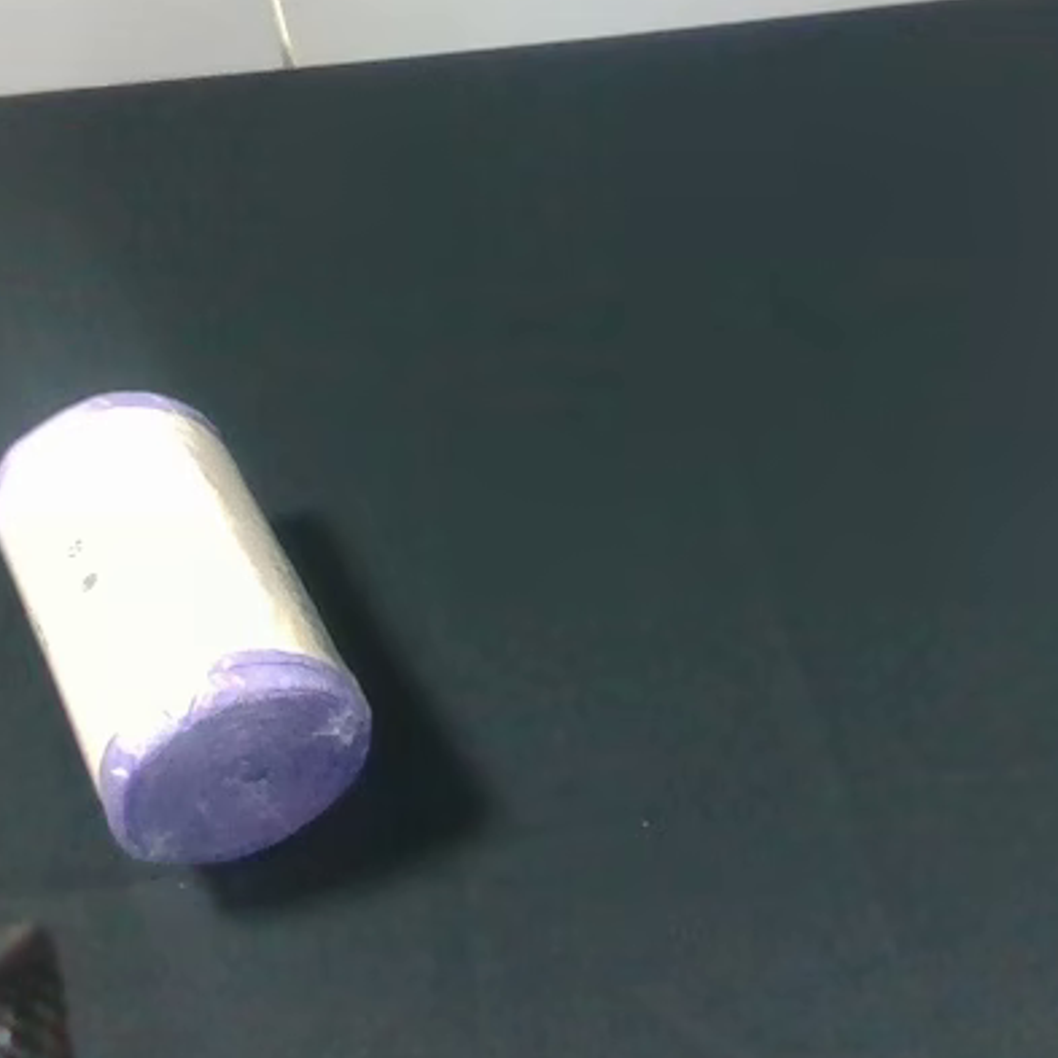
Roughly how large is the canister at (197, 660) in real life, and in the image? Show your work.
True size ≈ 13.1 cm
Endpoints: (94, 396), (270, 847)
Size in the image = √((270 − 94)² + (847 − 396)²) = 484 px
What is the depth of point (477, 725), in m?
0.440
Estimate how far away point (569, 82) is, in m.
0.627
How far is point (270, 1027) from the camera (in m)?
0.390
